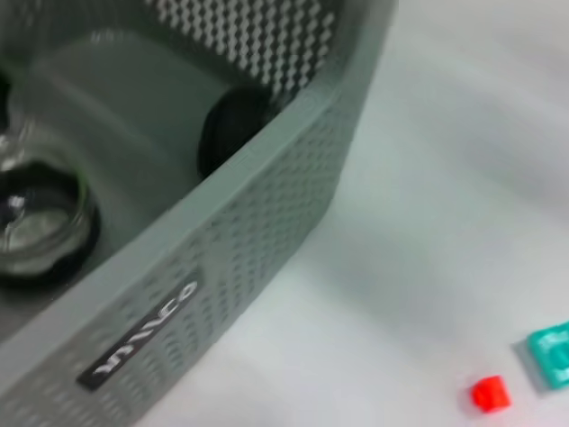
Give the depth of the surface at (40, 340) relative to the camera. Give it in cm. Roughly 14.1 centimetres
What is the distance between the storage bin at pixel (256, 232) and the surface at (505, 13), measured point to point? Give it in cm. Roughly 36.5 centimetres
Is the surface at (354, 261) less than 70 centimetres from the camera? Yes
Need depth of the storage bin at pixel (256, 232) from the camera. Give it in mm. Roughly 239 millimetres
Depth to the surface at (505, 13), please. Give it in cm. Roughly 48.2 centimetres
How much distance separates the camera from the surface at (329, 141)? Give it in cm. Roughly 25.8 centimetres
